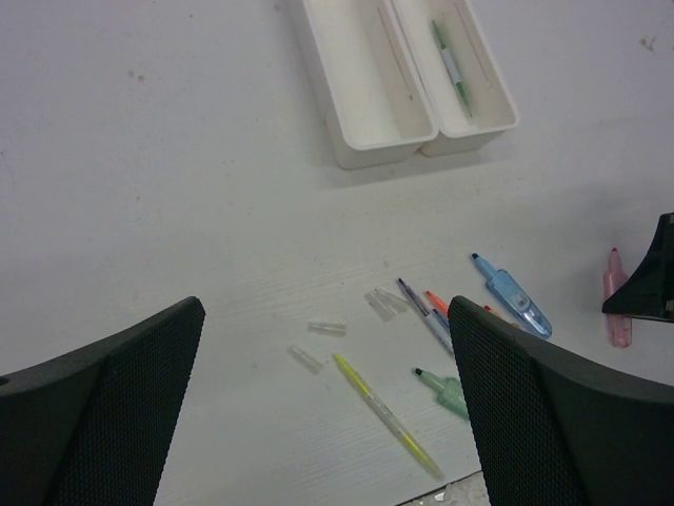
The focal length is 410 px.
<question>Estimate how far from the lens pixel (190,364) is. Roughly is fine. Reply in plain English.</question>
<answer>Maybe 135 mm.</answer>
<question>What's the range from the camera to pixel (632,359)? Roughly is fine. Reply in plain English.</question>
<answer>Close to 445 mm.</answer>
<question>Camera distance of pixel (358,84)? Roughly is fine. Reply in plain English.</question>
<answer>Estimated at 463 mm.</answer>
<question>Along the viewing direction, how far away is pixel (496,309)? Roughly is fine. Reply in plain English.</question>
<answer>Roughly 427 mm.</answer>
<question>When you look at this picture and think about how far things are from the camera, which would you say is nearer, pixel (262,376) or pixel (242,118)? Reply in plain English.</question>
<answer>Should be pixel (262,376).</answer>
